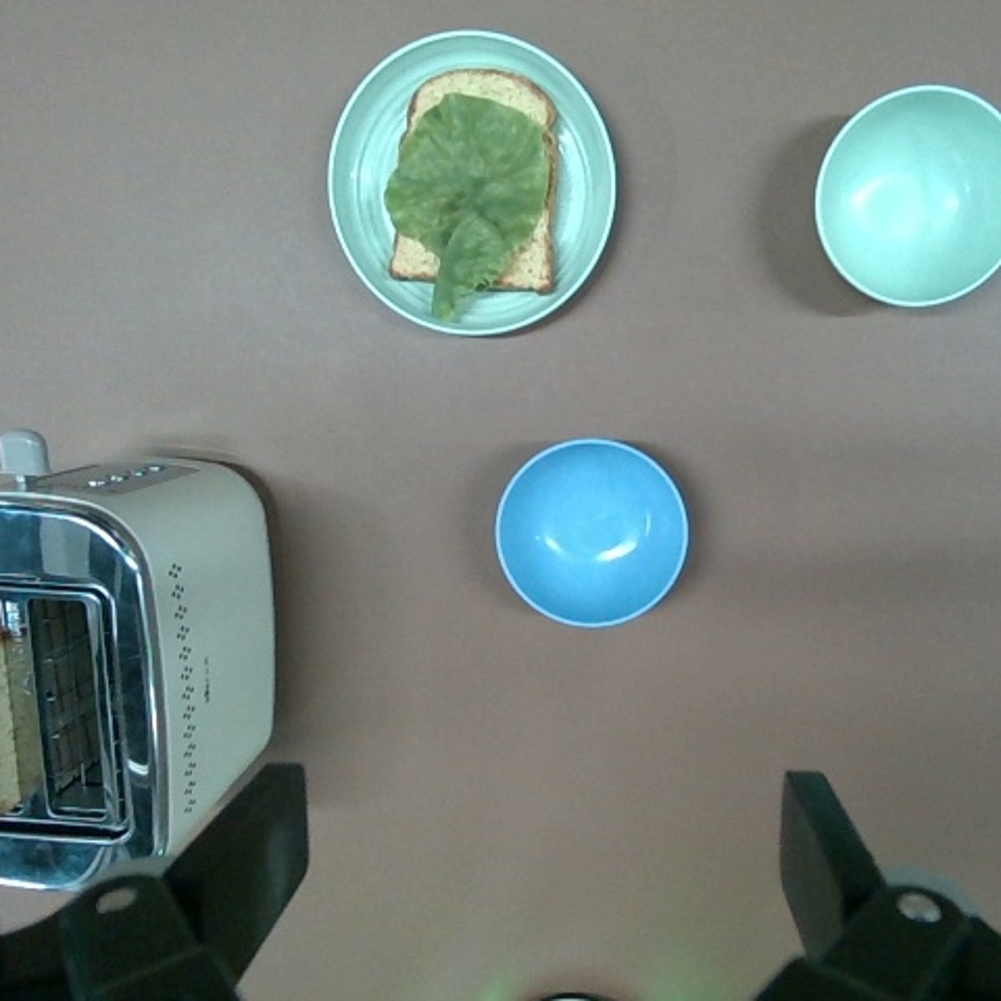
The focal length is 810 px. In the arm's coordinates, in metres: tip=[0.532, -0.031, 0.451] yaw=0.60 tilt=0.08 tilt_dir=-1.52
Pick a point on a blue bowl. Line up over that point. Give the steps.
Blue bowl: pixel (593, 516)
Going straight down, the gripper lands at: (609, 498)
Gap right in the picture: about -0.012 m
Gap up in the picture: about -0.014 m
Picture right, in the arm's axes = (cos(yaw), sin(yaw)) = (cos(0.60), sin(0.60)) = (0.825, 0.565)
Picture up, in the arm's axes = (-sin(yaw), cos(yaw)) = (-0.565, 0.825)
Move = gap right * picture right + gap up * picture up = -0.012 * (0.825, 0.565) + (-0.014) * (-0.565, 0.825) = (-0.002, -0.018) m
New position = tip + move = (0.532, -0.031) + (-0.002, -0.018) = (0.530, -0.049) m
Distance to move = sqrt((-0.002)^2 + (-0.018)^2) = 0.018 m
Already lined up (within 0.02 m)? 0.018 < 0.02, so yes
